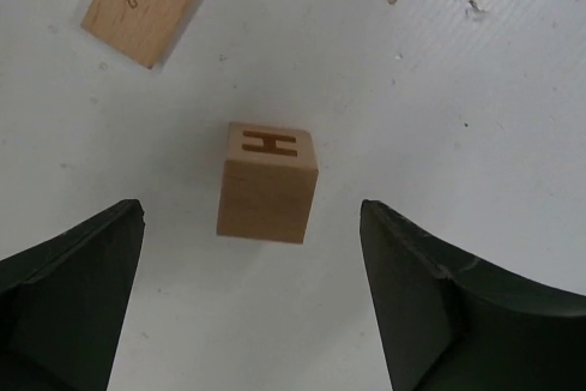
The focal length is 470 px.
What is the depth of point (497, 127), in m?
0.17
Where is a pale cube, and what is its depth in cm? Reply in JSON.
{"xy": [266, 186], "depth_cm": 14.9}
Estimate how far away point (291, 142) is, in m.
0.17
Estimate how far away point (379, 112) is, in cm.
16.9
